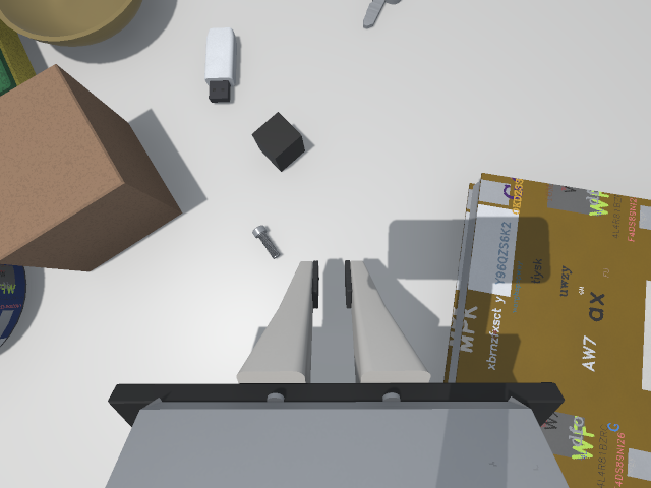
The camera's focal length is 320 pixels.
Measured from the camera, the cube at <279, 141> is 17.7cm away.
Measured from the camera, the bolt at <265, 241> is 18.3cm away.
Measured from the camera, the box at <72, 178> is 14.1cm away.
